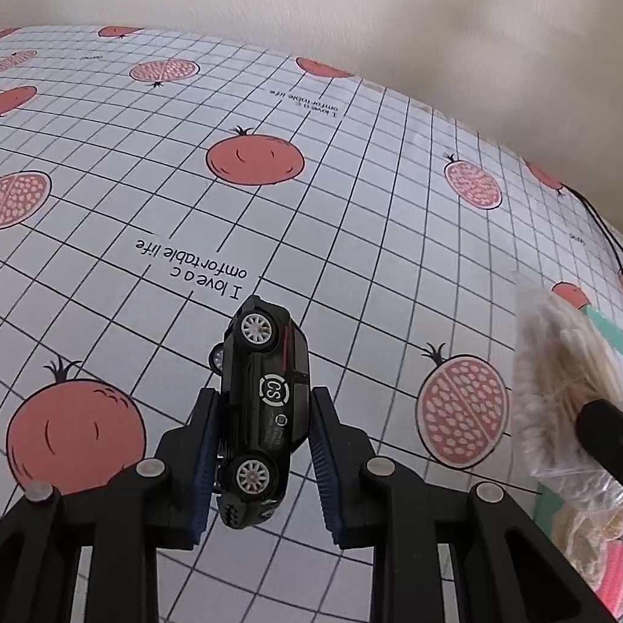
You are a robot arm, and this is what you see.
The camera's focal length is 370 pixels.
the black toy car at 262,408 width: 26 mm.
